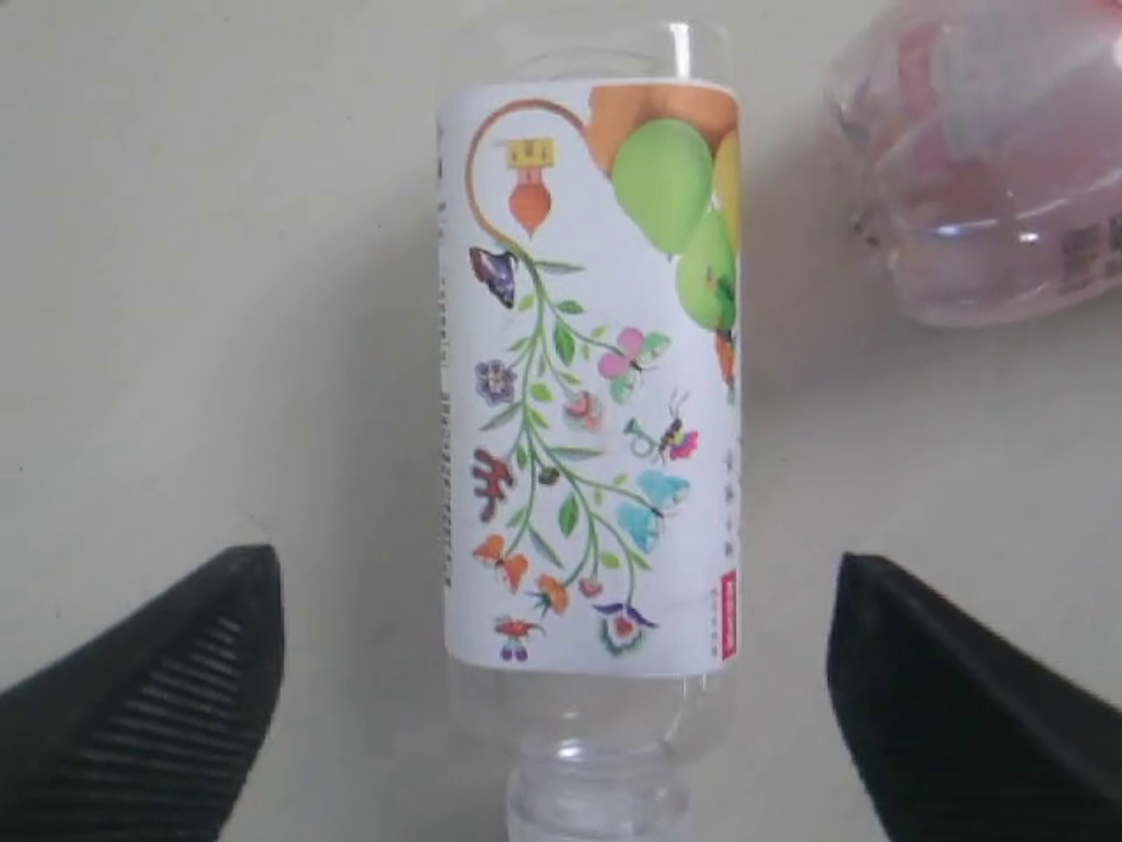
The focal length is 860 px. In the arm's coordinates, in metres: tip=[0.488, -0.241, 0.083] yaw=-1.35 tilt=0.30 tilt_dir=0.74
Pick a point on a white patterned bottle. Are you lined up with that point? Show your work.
White patterned bottle: pixel (589, 141)
Where the gripper would land: (601, 532)
Offset right in the image ~ -0.002 m
Offset up in the image ~ 0.071 m
Image right, in the arm's axes = (cos(yaw), sin(yaw)) = (cos(-1.35), sin(-1.35)) = (0.219, -0.976)
Image up, in the arm's axes = (-sin(yaw), cos(yaw)) = (0.976, 0.219)
Move = offset right * image right + offset up * image up = -0.002 * (0.219, -0.976) + 0.071 * (0.976, 0.219) = (0.069, 0.018) m
Target = tip + move = (0.488, -0.241) + (0.069, 0.018) = (0.557, -0.223) m
Distance to move = sqrt(0.069**2 + 0.018**2) = 0.071 m
Lined up (within 0.02 m)? 0.071 >= 0.02, so no
